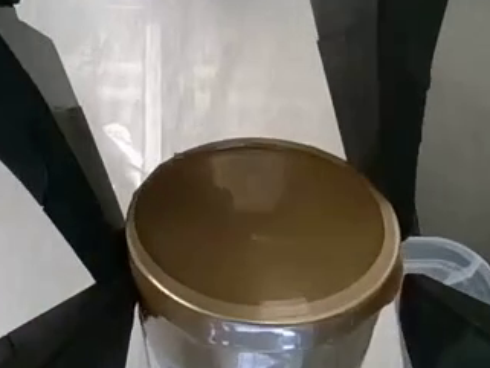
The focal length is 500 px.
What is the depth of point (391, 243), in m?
0.096
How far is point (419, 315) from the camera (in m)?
0.097
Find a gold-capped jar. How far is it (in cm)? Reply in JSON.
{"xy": [261, 261], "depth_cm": 10.4}
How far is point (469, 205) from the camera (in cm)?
134.8
